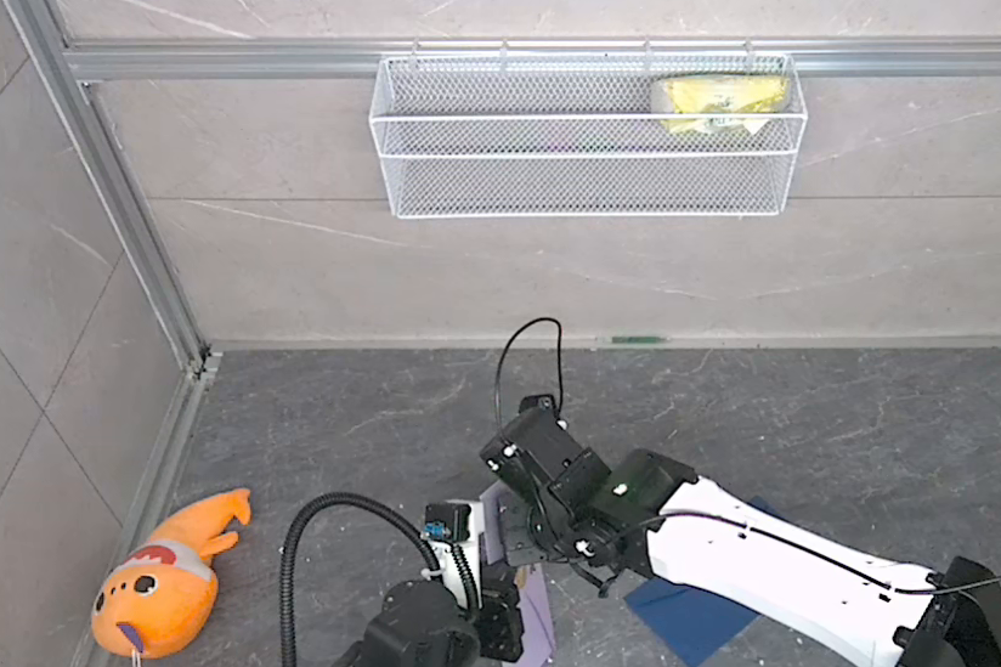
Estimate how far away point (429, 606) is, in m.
0.651
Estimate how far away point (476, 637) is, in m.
0.741
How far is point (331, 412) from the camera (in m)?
1.162
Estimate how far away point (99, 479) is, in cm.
103.5
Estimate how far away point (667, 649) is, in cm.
94.7
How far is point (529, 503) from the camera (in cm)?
68.6
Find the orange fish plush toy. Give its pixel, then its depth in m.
(154, 602), 0.883 m
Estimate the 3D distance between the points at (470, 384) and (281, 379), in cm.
25.9
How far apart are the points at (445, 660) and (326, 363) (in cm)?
65.7
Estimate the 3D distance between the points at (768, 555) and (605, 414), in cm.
60.7
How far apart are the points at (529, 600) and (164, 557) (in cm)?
38.6
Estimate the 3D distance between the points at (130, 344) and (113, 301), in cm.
7.4
